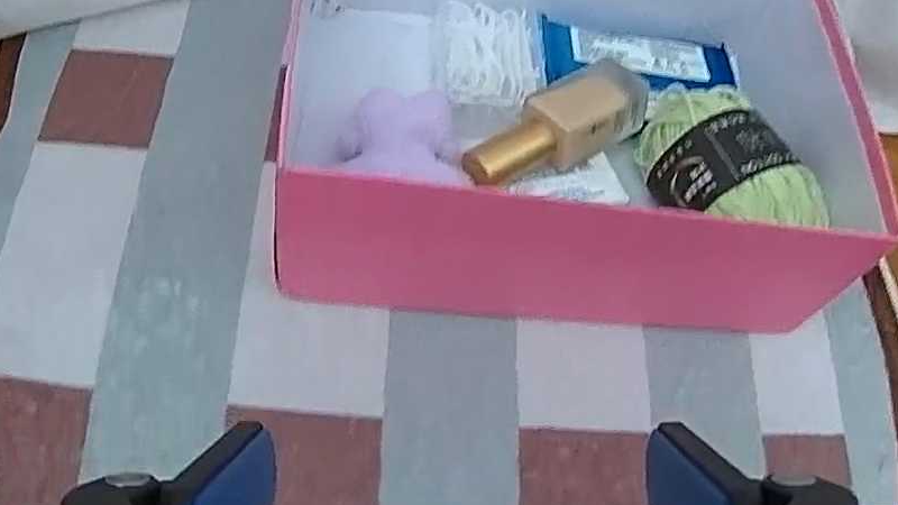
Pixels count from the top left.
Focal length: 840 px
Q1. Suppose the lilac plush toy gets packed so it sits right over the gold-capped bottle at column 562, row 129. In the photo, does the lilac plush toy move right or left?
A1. right

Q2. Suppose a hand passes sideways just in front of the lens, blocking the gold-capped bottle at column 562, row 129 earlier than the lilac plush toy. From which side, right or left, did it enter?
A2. right

